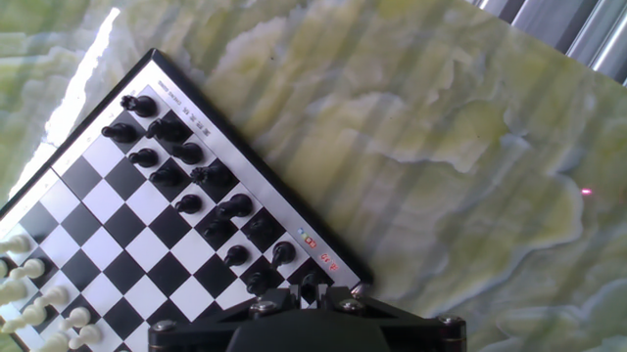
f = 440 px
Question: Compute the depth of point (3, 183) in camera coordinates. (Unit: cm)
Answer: The depth is 32.6 cm.

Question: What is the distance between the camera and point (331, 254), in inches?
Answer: It's about 11.1 in away.

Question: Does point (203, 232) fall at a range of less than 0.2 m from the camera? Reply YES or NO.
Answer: NO.

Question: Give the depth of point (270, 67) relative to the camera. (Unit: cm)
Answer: Around 30.0 cm.

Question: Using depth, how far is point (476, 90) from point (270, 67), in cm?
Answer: ~13.6 cm

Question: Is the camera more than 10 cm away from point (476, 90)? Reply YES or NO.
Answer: YES.

